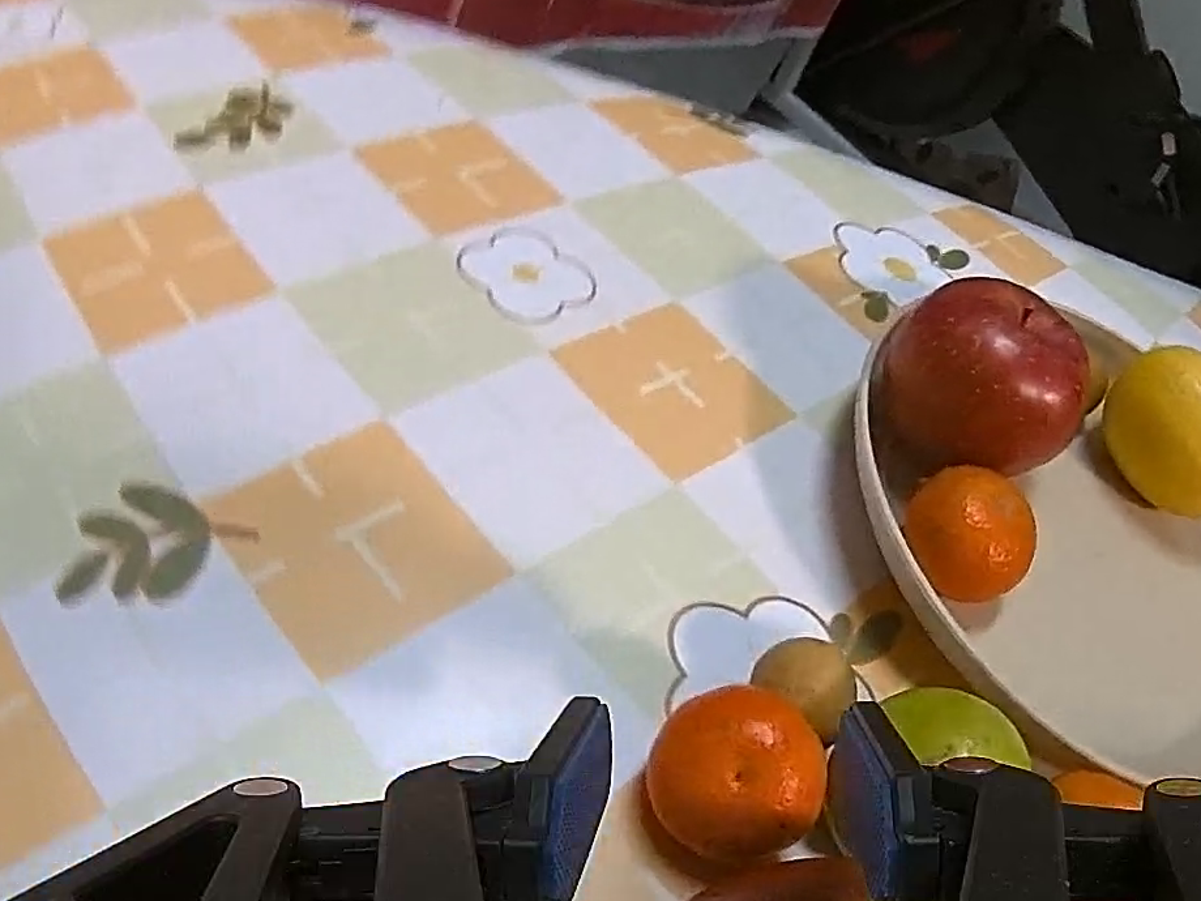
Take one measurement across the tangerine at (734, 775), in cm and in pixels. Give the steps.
Physical span ≈ 3.7 cm
Edges: (651, 817), (816, 735)
Apparent span = √((816 − 651)² + (817 − 735)²) = 184 px
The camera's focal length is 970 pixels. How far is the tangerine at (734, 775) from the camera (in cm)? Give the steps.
Depth = focal length × physical span / apparent span = 970 × 3.7 / 184 = 19.5 cm
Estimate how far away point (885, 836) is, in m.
0.109
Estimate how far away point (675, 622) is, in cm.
23.6
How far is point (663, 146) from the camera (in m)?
0.368
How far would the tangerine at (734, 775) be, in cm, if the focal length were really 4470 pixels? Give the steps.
Depth = focal length × physical span / apparent span = 4470 × 3.7 / 184 = 89.9 cm
